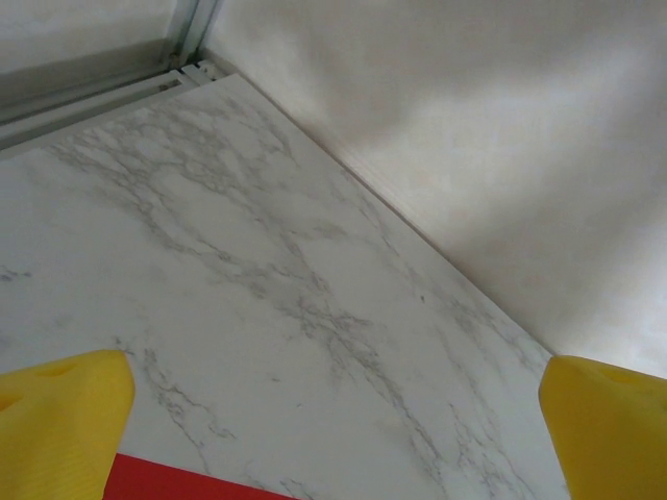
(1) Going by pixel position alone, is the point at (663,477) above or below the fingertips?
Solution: below
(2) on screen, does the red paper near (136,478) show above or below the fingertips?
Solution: below
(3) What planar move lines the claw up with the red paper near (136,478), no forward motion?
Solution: 0.109 m left, 0.146 m down
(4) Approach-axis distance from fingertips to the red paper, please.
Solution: 0.060 m
